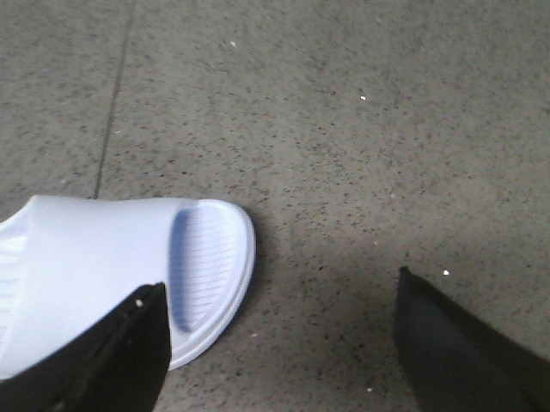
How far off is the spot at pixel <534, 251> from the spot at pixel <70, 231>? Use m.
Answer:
0.291
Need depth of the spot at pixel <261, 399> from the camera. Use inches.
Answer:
9.8
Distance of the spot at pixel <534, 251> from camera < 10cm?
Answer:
nope
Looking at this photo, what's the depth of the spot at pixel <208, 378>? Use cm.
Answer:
25.4
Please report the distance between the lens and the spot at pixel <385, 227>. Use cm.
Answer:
29.5
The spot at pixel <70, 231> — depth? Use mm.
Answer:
234
